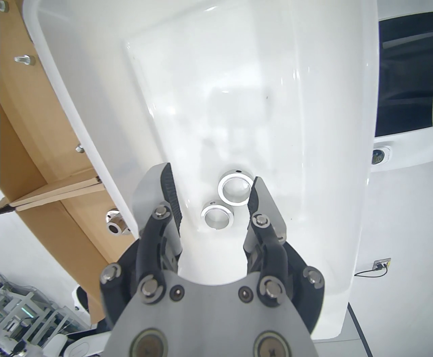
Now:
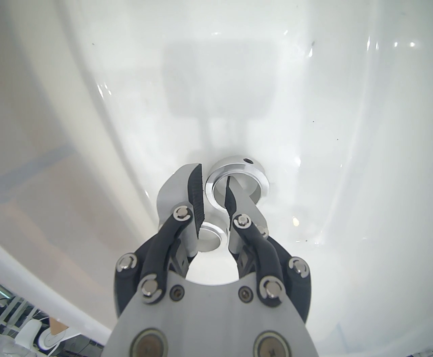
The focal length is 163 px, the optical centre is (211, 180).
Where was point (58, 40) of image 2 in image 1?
[134, 103]
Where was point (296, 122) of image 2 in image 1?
[266, 138]
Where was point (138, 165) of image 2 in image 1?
[175, 170]
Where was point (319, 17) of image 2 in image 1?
[268, 84]
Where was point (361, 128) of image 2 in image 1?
[306, 137]
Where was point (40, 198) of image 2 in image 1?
[123, 188]
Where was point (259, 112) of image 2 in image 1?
[244, 134]
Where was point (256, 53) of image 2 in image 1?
[238, 105]
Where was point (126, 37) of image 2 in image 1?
[172, 102]
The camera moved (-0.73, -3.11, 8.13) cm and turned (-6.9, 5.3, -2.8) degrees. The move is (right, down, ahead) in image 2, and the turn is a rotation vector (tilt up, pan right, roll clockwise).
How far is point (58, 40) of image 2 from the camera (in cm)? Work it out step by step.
Match in image 1: (134, 103)
Lens distortion: too large to triangulate
Estimated depth ≈ 9.4 cm
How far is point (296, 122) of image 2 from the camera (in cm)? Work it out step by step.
Match in image 1: (266, 138)
Lens distortion: small
With the camera's turn undone = (266, 138) rotated by (6.9, -5.3, 2.8) degrees = (254, 120)
Disparity in x = 254 − 296 = -42 px
Pixels from centre = 254 − 211 = 43 px
Depth = (focal length × move right − pixels from centre × move ahead) / disparity = (163 × (-0.73) − 43 × 8.13) / (-42) = (-118.99 − 349.59) / (-42) = -468.58 / (-42) = 11.2 cm
